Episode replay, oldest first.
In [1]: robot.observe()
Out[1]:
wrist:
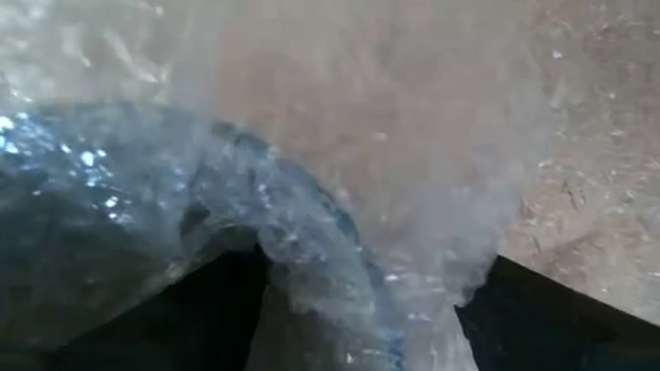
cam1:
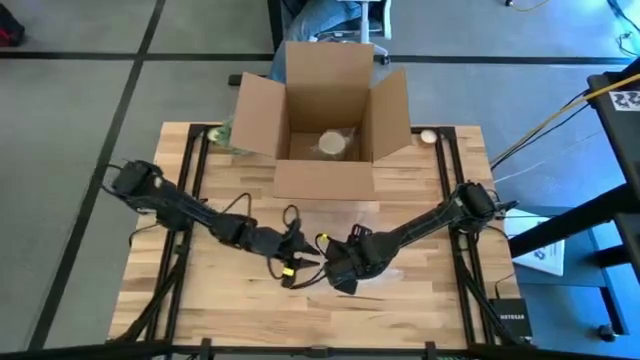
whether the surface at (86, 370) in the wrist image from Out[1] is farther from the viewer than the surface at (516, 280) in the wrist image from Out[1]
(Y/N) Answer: N
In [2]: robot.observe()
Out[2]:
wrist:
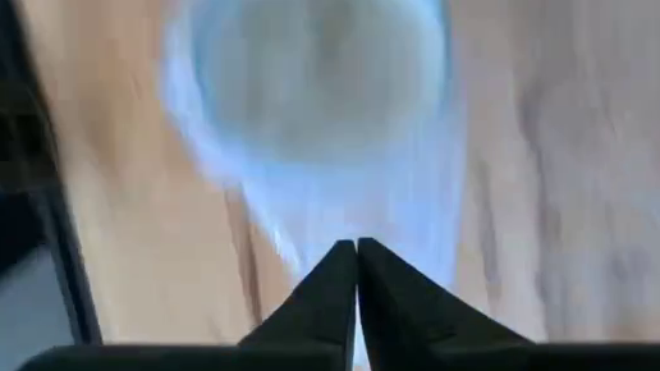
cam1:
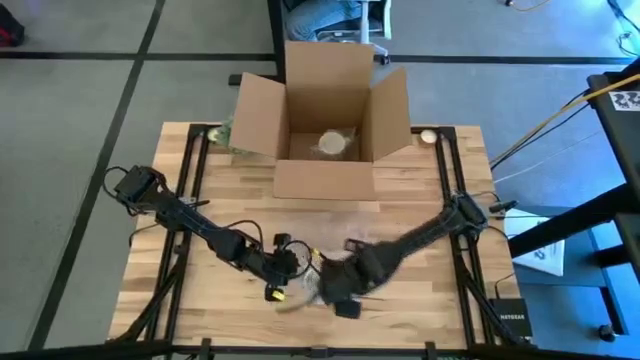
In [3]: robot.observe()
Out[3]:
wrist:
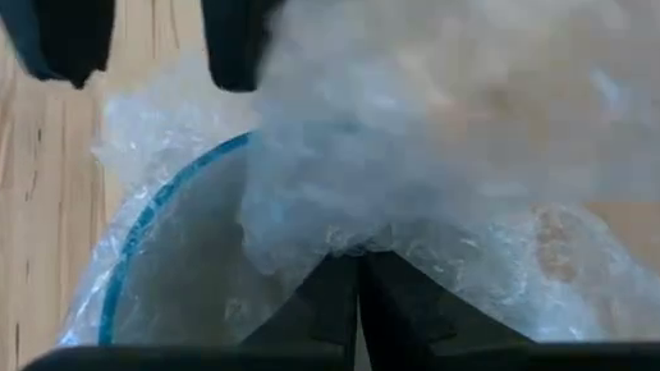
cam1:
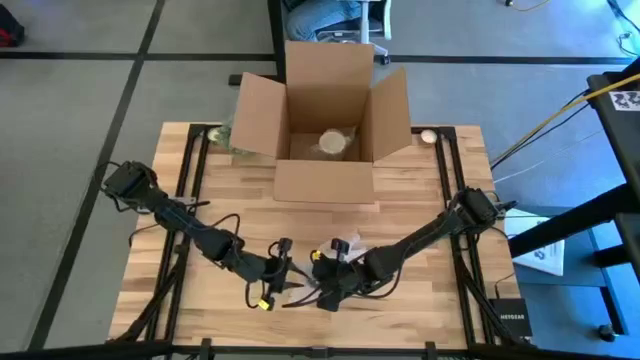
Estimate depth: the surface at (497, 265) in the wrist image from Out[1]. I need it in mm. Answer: The range from the camera to the surface at (497, 265) in the wrist image from Out[1] is 87 mm.
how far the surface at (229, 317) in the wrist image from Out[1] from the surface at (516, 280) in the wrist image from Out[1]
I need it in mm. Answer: A straight line from the surface at (229, 317) in the wrist image from Out[1] to the surface at (516, 280) in the wrist image from Out[1] would be 54 mm long.
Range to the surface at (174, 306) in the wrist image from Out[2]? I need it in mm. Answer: From the lens, the surface at (174, 306) in the wrist image from Out[2] is about 255 mm away.
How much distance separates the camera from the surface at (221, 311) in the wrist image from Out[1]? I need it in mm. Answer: The surface at (221, 311) in the wrist image from Out[1] is at a depth of 70 mm.
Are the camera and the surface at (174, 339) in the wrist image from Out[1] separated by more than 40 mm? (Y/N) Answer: Y
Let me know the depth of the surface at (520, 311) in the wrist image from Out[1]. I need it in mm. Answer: The estimated depth of the surface at (520, 311) in the wrist image from Out[1] from the camera is 75 mm.
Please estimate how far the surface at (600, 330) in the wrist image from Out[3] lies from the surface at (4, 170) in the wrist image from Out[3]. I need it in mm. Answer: Taking depth into account, the surface at (600, 330) in the wrist image from Out[3] and the surface at (4, 170) in the wrist image from Out[3] are 276 mm apart.
